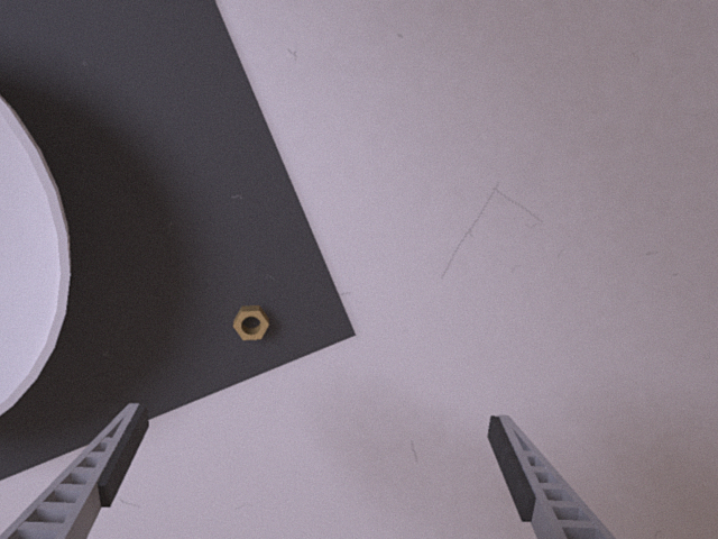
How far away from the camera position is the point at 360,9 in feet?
0.695

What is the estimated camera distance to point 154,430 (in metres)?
0.251

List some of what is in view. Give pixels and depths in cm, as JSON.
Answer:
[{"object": "nut", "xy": [249, 331], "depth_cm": 23.9}]

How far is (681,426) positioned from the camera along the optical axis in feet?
0.969

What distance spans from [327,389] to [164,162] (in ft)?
0.398

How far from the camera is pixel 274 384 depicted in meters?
0.253

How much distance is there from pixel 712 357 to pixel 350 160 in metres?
0.200

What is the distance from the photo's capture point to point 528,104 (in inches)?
9.19

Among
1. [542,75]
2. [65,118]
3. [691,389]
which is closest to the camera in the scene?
[65,118]

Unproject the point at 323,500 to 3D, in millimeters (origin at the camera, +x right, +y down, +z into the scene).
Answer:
(-18, 112, 276)

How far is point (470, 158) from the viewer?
0.236m

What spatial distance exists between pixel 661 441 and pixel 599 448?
0.032 m

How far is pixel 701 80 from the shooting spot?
0.242m

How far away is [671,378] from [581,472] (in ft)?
0.206

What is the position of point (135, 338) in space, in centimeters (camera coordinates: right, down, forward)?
(-9.5, 2.9, 23.5)

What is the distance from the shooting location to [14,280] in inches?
8.28

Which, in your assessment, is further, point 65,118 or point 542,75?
point 542,75

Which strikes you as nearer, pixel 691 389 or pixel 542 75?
pixel 542 75
